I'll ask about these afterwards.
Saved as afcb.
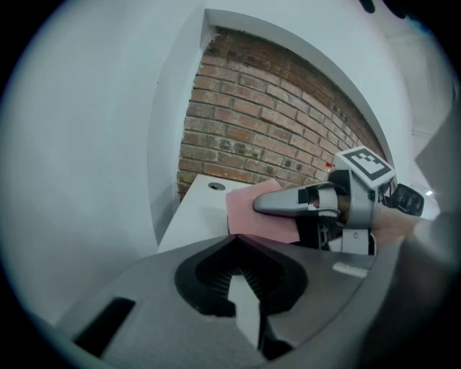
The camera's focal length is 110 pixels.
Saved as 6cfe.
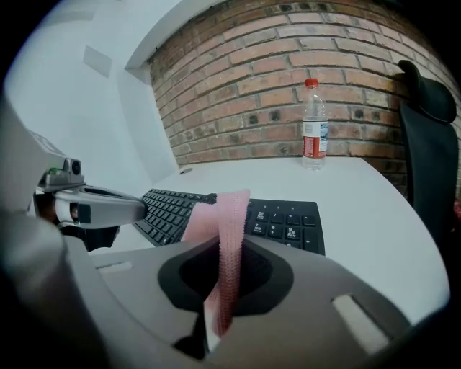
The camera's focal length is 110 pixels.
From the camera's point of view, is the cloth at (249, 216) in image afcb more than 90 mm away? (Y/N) Y.
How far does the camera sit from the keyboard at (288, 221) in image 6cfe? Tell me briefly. About 117 mm.
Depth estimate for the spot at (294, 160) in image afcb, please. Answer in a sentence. The camera is 511 mm from the spot at (294, 160) in image afcb.
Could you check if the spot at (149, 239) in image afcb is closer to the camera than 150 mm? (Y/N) N.
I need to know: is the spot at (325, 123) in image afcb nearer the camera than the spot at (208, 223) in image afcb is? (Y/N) N.
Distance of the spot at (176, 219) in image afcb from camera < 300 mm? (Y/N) Y.
